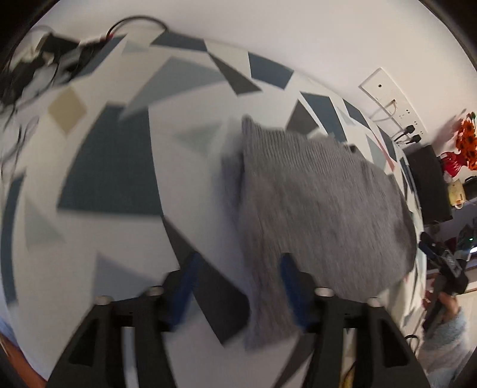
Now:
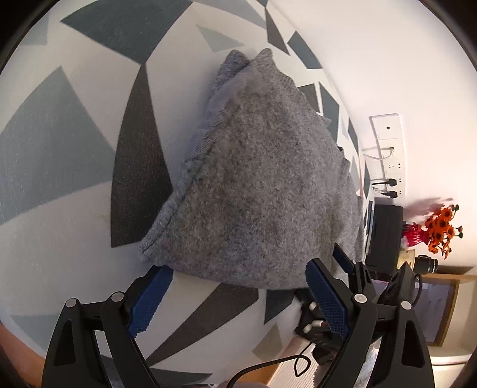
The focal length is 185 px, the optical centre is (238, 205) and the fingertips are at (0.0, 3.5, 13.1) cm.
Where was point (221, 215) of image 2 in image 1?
[288, 302]
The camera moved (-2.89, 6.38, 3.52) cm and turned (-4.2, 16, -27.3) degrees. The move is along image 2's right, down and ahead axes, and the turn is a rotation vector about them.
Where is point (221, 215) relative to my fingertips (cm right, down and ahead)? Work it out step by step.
Match in image 1: (288, 302)
Lens distortion: too large to triangulate
Estimated depth ≈ 13.1 cm
Right of the camera = (x - centre x) × depth / focal length = (221 - 238) × 13.1 / 185 = -1.2 cm
Down from the camera = (y - centre y) × depth / focal length = (215 - 205) × 13.1 / 185 = 0.7 cm
From the fingertips = (right, down, depth) - fingertips = (-1.2, 0.7, 13.1) - (0.0, 3.5, 13.1) = (-1.2, -2.8, 0.0) cm
Would the fingertips close on that exact spot? no
